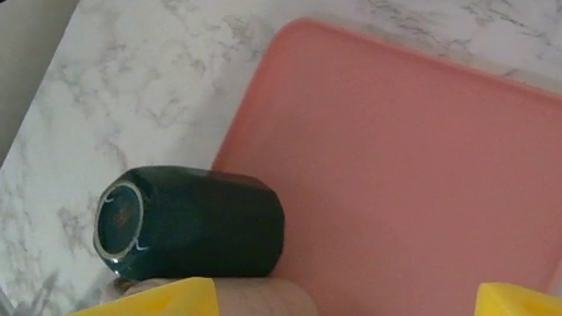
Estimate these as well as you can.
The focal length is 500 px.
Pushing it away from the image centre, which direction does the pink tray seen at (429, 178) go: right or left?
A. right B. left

A.

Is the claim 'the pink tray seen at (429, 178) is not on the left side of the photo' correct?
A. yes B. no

A.

